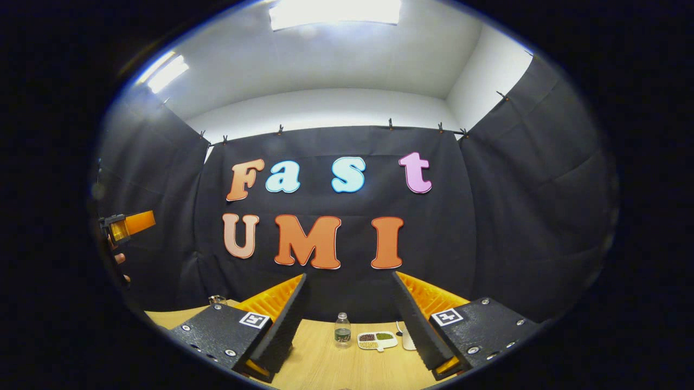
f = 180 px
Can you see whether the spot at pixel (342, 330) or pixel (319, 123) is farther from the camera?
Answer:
pixel (319, 123)
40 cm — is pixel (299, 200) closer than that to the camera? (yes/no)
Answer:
No.
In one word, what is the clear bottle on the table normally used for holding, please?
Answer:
Liquid
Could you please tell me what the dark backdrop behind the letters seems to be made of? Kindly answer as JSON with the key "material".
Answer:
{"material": "fabric"}
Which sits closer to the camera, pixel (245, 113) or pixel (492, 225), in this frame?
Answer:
pixel (492, 225)
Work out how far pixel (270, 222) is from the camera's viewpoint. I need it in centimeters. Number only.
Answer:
77.9
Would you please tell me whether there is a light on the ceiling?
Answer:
Yes, there is.
